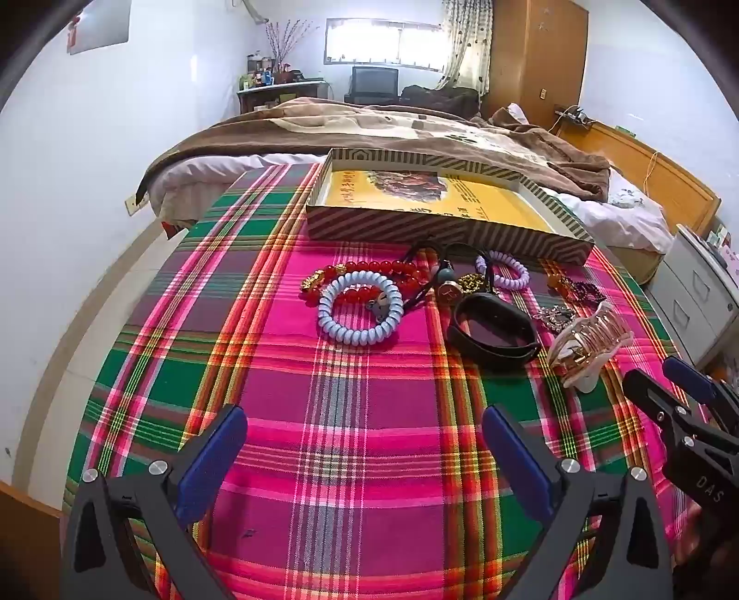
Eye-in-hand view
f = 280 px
**How far off is the black looped wristband at (494, 333) from whoever took this picture? Tell me briefly.**
The camera is 19.1 centimetres from the black looped wristband at (494, 333).

**Does the spot at pixel (346, 150) or the brown blanket at (370, 125) sit farther from the camera? Tell me briefly.**
That's the brown blanket at (370, 125).

**Check: the spot at pixel (464, 539) nearer than 5.1 centimetres to camera? Write 1 for yes and 0 for no.**
0

**depth from camera for the spot at pixel (528, 184)
Tell me briefly.**
Estimated at 37.5 centimetres.

**So how far away from us is the spot at pixel (519, 331) in this picture? Tell me briefly.**
Roughly 18.5 centimetres.

**What distance is the spot at pixel (475, 468) from the camera at? Tell me briefly.**
I'd estimate 12.7 centimetres.

**So how far away from us is the spot at pixel (158, 281) in this picture? Tell me briefly.**
Its depth is about 21.1 centimetres.

**Can you estimate how far the spot at pixel (519, 331) is from the brown blanket at (370, 125)? Tell me briefly.**
I'd say 104.0 centimetres.

